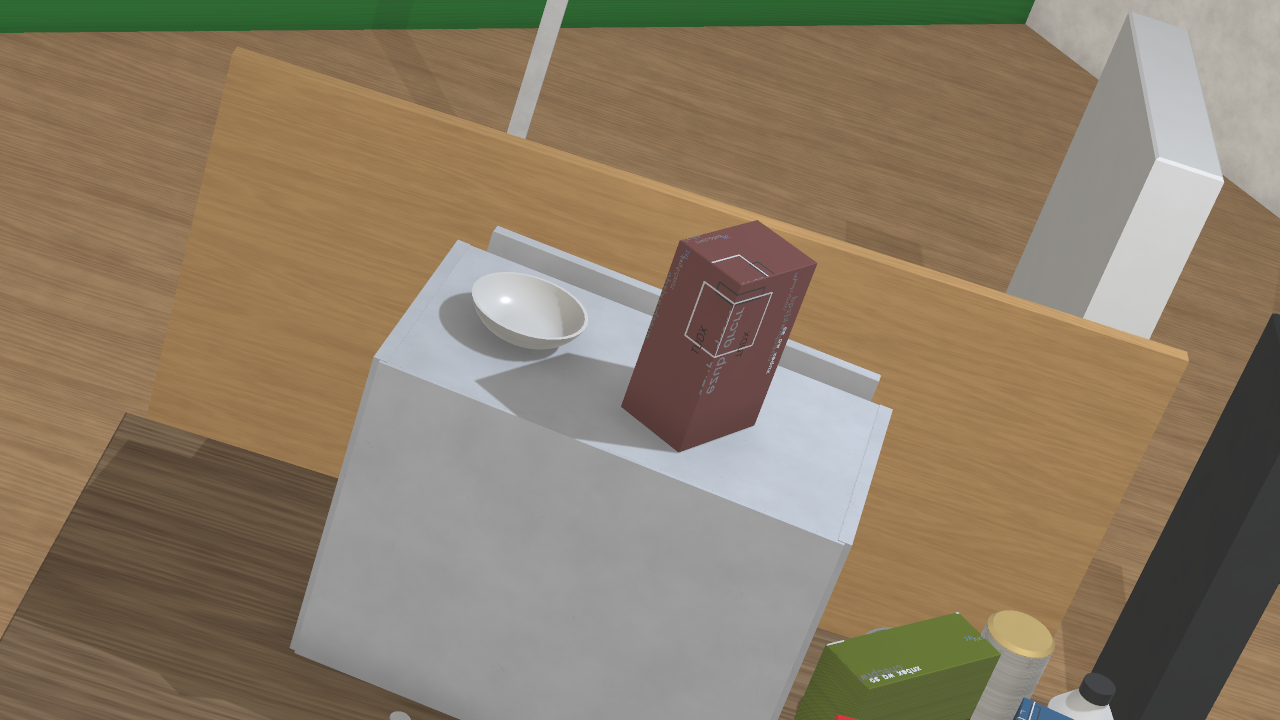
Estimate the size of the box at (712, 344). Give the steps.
Physical size ≈ 19.7 cm
Opposite edges: (672, 447), (760, 222)
Size in the image = √((760 − 672)² + (447 − 222)²) = 242 px
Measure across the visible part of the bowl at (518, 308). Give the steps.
Physical size ≈ 9.9 cm
Opposite edges: (472, 293), (583, 330)
Size in the image = √((583 − 472)² + (330 − 293)²) = 117 px
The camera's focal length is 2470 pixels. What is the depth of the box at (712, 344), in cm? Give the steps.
Distance from the camera = focal length × physical size / size in the image = 2470 × 19.7 / 242 = 201.1 cm
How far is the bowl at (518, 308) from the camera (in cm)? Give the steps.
Distance from the camera = focal length × physical size / size in the image = 2470 × 9.9 / 117 = 209.0 cm
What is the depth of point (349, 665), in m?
2.130
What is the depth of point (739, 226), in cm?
200.3
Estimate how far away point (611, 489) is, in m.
1.988
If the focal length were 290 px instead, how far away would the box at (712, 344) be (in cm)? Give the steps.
Distance from the camera = focal length × physical size / size in the image = 290 × 19.7 / 242 = 23.6 cm
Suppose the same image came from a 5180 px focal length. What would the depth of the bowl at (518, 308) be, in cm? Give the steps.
Distance from the camera = focal length × physical size / size in the image = 5180 × 9.9 / 117 = 438.3 cm
